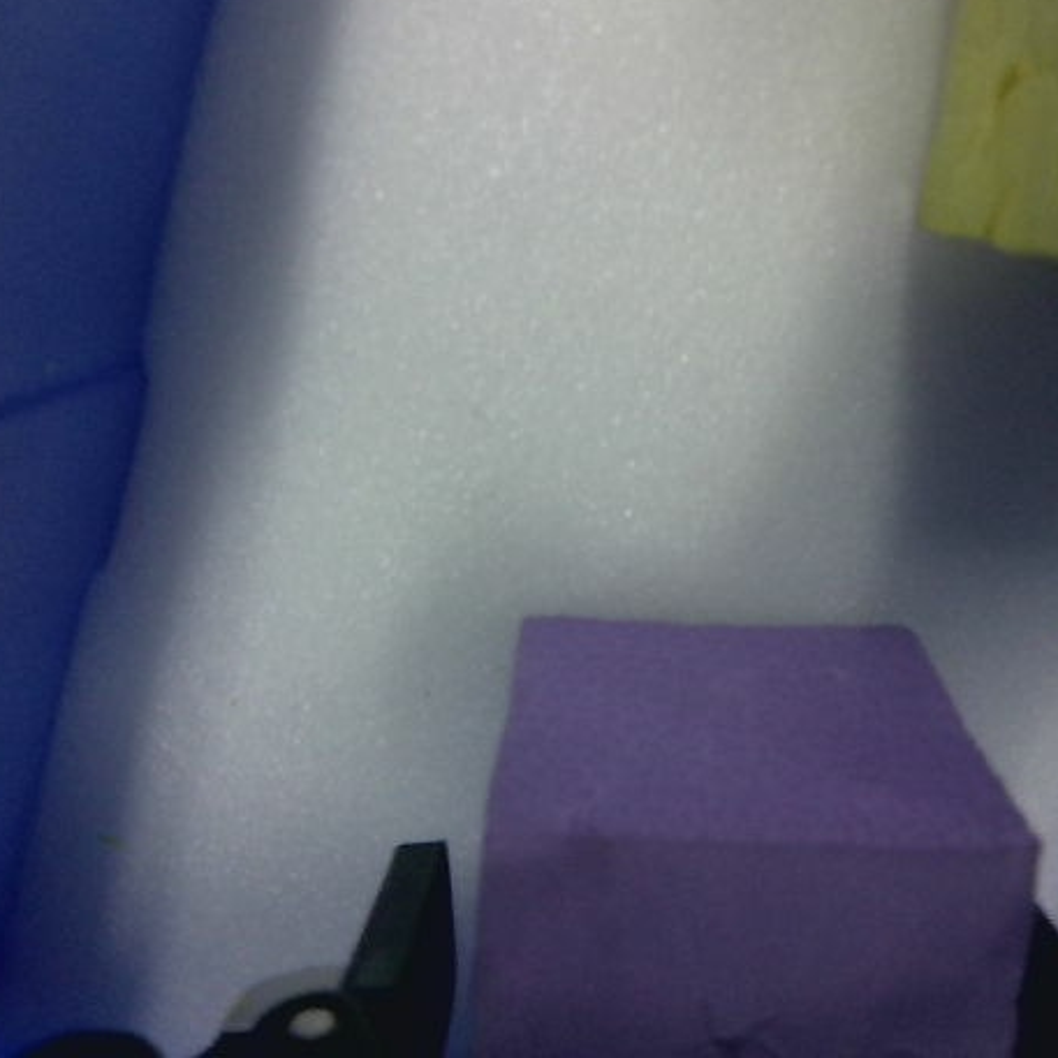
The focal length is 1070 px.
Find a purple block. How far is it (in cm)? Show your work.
Location: (748, 839)
Endpoints: (485, 837), (1035, 852)
Apparent size = sqrt((1035 - 485)**2 + (852 - 837)**2) = 550 px
True size ~ 5.8 cm
Depth = focal length * true size / apparent size = 1070 * 5.8 / 550 = 11.3 cm
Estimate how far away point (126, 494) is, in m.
0.164
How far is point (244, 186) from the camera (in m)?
0.152
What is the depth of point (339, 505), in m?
0.164
